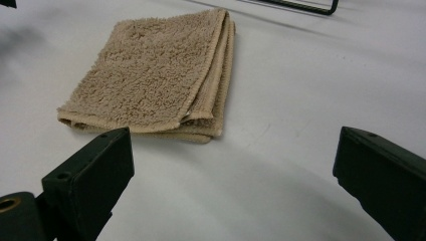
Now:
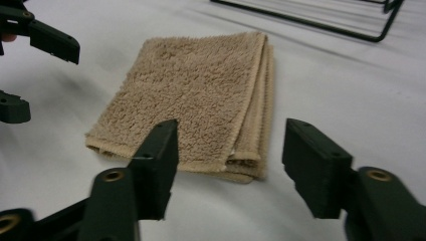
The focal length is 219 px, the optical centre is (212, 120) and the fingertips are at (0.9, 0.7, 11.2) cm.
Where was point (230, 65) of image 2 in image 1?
[193, 40]
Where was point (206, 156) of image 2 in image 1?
[164, 117]
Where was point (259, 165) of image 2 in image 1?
[216, 125]
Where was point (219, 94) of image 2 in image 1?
[182, 67]
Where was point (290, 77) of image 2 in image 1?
[250, 50]
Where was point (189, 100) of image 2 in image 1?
[154, 73]
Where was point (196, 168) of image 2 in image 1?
[155, 128]
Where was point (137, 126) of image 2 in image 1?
[105, 98]
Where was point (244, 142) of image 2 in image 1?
[200, 104]
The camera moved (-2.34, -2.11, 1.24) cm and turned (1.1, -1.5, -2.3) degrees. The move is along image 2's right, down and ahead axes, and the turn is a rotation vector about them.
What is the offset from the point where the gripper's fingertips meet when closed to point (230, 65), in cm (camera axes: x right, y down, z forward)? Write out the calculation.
Same point in image 1: (193, 40)
Lens distortion: small
Corrected for the turn = (193, 40) rotated by (-1.1, 1.5, 2.3) degrees = (202, 44)
Shift in x = 202 - 230 = -28 px
Pixels from centre = 202 - 212 = -10 px
Depth = (focal length * move right - pixels from centre * move ahead) / shift = (219 * (-2.34) - (-10) * 1.24) / (-28) = (-512.46 - (-12.4)) / (-28) = -500.06 / (-28) = 17.9 cm
Right of the camera = (x - centre x) * depth / focal length = (230 - 212) * 17.9 / 219 = 1.5 cm
Down from the camera = (y - centre y) * depth / focal length = (65 - 120) * 17.9 / 219 = -4.5 cm
Offset = (right, down, depth) - fingertips = (1.5, -4.5, 17.9) - (0.9, 0.7, 11.2) = (0.6, -5.2, 6.7) cm
Between the fingers? no
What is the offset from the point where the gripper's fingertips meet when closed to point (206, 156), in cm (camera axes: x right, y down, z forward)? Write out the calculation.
Same point in image 1: (164, 117)
Lens distortion: small
Corrected for the turn = (164, 117) rotated by (-1.1, 1.5, 2.3) degrees = (170, 119)
Shift in y = 119 - 156 = -37 px
Pixels from centre = 119 - 120 = -1 px
Depth = (focal length * move down - pixels from centre * move ahead) / shift = (219 * (-2.11) - (-1) * 1.24) / (-37) = (-462.09 - (-1.24)) / (-37) = -460.85 / (-37) = 12.5 cm
Right of the camera = (x - centre x) * depth / focal length = (206 - 212) * 12.5 / 219 = -0.3 cm
Down from the camera = (y - centre y) * depth / focal length = (156 - 120) * 12.5 / 219 = 2.1 cm
Offset = (right, down, depth) - fingertips = (-0.3, 2.1, 12.5) - (0.9, 0.7, 11.2) = (-1.2, 1.4, 1.3) cm
Between the fingers? maybe
